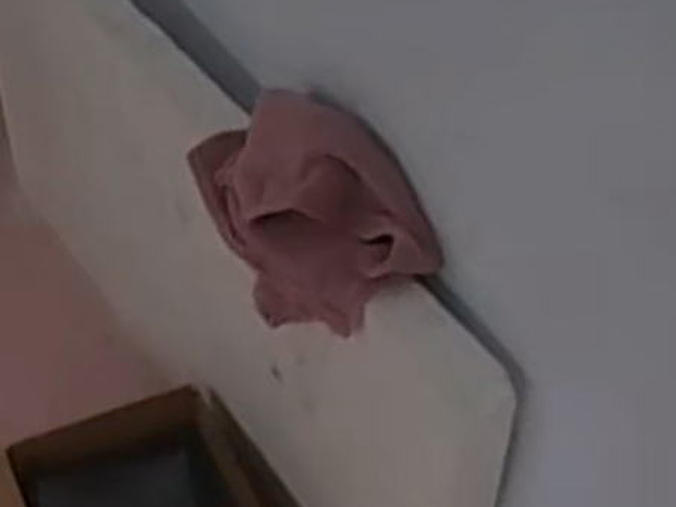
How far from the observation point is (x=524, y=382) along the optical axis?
3.775ft

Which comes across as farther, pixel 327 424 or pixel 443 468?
pixel 327 424

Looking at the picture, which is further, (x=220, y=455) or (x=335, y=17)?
(x=220, y=455)

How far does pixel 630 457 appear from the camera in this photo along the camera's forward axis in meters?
1.037

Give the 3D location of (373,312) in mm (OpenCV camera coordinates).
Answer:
(36, 59, 1180)

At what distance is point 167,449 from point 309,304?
563mm

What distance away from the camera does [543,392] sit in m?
1.135

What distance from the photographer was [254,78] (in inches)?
57.12

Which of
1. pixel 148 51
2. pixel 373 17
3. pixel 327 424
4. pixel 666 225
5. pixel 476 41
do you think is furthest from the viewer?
pixel 148 51

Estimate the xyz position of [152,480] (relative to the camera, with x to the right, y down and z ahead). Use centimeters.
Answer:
(-25.7, 31.6, 164.0)

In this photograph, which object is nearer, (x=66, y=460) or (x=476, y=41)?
(x=476, y=41)

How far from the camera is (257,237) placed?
48.78 inches

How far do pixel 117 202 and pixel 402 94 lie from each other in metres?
0.748

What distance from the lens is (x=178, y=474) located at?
5.421 feet

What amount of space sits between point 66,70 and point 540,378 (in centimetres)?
104.4

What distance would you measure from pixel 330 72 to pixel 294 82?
3.00 inches

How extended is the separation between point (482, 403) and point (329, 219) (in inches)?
9.36

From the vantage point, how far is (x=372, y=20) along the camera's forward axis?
1.225m

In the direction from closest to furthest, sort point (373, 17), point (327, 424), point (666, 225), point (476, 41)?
point (666, 225) < point (476, 41) < point (373, 17) < point (327, 424)

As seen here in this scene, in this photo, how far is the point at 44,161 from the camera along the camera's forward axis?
6.955ft

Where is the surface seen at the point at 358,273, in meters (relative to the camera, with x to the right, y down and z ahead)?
(0.021, 0.020, 1.184)

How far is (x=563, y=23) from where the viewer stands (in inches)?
37.82

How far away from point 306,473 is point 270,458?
0.121 meters
